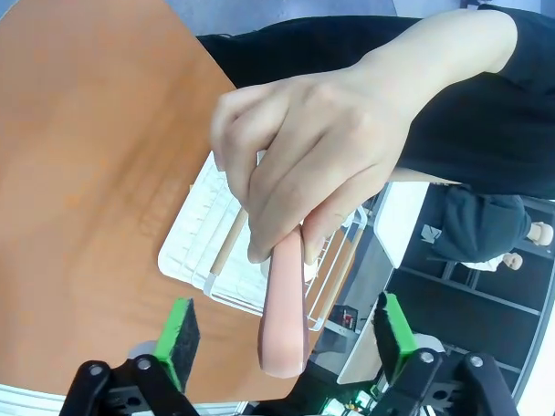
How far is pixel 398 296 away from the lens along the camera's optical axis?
4689mm

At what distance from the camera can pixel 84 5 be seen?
0.31m

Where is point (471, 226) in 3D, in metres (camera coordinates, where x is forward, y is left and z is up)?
(1.845, -1.225, -0.114)

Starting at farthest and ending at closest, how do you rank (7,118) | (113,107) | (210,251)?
(210,251) > (113,107) > (7,118)

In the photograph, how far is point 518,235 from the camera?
1678mm

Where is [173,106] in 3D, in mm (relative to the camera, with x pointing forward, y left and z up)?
(466, 156, 153)

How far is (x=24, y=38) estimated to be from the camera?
263 mm

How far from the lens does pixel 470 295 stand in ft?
13.57

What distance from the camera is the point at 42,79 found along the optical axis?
0.984 feet

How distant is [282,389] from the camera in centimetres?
99.8

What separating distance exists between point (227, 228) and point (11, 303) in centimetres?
40.2

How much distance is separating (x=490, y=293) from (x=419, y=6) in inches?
155.16

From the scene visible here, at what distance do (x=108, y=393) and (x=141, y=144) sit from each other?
40.4 cm

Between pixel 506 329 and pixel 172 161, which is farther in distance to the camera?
pixel 506 329

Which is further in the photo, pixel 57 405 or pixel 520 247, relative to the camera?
pixel 520 247

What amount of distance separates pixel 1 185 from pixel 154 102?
24.2 cm

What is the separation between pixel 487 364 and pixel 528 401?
16.218ft

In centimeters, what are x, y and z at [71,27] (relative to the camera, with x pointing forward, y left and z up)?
(30.6, 25.2, 22.1)

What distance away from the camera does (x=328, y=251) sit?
980 millimetres

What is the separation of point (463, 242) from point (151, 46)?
202.7 cm

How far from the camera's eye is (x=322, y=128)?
0.586 ft

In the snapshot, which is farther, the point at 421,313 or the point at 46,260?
the point at 421,313

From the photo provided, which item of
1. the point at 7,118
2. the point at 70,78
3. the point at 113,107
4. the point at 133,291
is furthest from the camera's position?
the point at 133,291
